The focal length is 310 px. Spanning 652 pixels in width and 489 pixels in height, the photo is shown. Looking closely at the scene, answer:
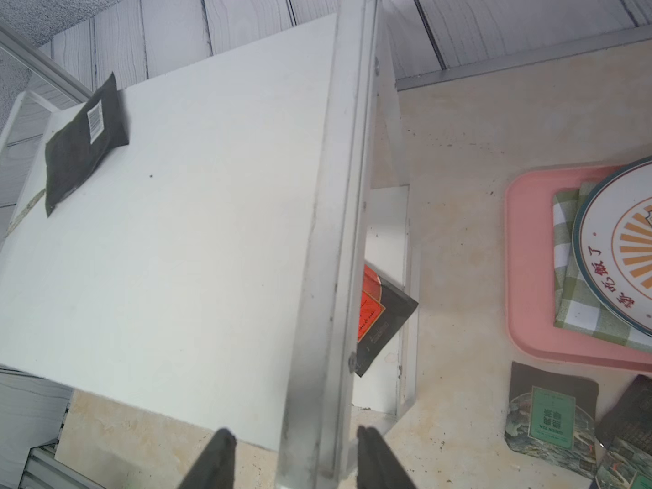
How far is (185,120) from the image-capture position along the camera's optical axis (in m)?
0.186

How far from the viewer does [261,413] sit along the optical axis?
0.112 metres

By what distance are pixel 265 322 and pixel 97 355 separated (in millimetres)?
103

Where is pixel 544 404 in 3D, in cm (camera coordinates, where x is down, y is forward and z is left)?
(16.1, 34.8, -23.2)

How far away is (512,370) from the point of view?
0.369m

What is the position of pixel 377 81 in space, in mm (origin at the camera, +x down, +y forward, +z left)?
(-64, 136, -21)

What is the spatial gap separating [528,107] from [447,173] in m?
0.131

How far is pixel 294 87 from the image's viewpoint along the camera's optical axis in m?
0.160

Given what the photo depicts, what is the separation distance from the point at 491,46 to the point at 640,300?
367 millimetres

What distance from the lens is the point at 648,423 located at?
32.1 cm

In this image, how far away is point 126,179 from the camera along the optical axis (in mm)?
189

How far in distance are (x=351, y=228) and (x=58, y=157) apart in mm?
254

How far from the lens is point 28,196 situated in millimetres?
231

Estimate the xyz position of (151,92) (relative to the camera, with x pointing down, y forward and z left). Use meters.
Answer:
(-0.099, 0.209, 0.124)

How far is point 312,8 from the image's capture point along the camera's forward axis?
46.9cm

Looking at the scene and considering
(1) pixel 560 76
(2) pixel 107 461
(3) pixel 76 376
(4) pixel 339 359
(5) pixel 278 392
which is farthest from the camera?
(2) pixel 107 461

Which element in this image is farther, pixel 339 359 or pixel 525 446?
pixel 525 446

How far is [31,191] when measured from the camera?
0.756ft

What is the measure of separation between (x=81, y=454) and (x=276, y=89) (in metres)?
0.730

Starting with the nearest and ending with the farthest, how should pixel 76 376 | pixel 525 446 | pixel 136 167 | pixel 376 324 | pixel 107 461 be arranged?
pixel 76 376
pixel 136 167
pixel 376 324
pixel 525 446
pixel 107 461

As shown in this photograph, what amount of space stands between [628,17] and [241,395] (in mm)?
623

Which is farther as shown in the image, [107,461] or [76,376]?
[107,461]
